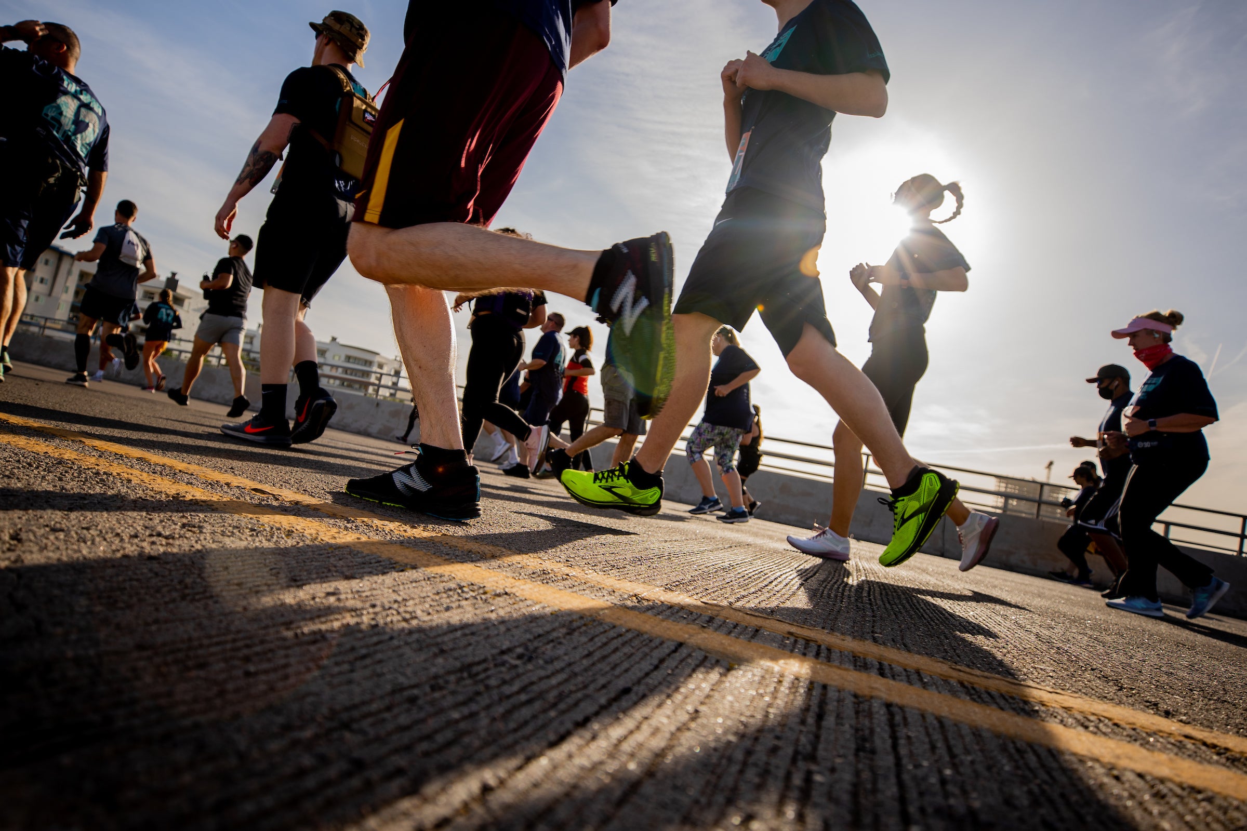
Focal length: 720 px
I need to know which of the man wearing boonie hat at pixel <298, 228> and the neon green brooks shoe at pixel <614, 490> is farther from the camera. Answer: The man wearing boonie hat.
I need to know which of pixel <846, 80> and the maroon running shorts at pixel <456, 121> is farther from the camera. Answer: Pixel <846, 80>.
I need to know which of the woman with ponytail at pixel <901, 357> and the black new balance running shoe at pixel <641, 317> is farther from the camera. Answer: The woman with ponytail.
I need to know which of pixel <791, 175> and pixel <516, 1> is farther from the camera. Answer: Pixel <791, 175>.
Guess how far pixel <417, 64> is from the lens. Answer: 1.36 m.
